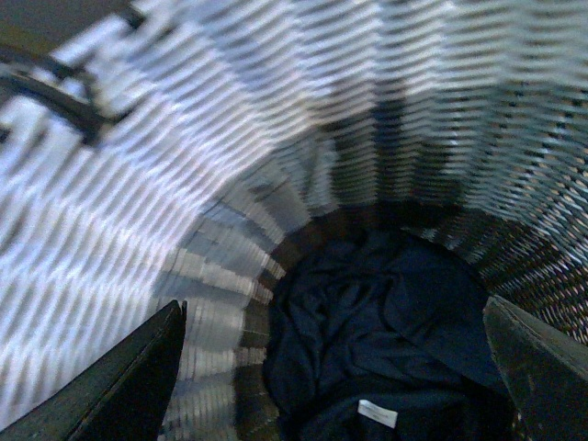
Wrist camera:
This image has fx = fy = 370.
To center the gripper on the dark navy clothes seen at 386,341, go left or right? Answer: I'd say right.
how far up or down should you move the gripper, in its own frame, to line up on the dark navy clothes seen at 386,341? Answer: Move 21.5 centimetres down.
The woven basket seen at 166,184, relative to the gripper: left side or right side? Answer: Left.
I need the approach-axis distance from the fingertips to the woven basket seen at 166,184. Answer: 12.0 centimetres.
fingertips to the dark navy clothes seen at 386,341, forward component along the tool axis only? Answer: It's 18.3 centimetres.
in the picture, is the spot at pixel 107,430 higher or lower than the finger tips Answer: The spot at pixel 107,430 is lower in the picture.
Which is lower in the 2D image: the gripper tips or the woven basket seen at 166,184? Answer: The gripper tips are lower in the 2D image.
